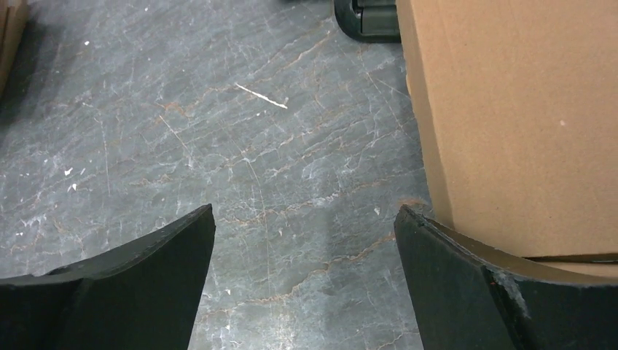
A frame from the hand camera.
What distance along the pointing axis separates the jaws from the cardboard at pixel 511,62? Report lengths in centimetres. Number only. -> 4.7
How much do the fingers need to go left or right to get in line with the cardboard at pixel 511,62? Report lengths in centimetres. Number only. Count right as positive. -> +9.4
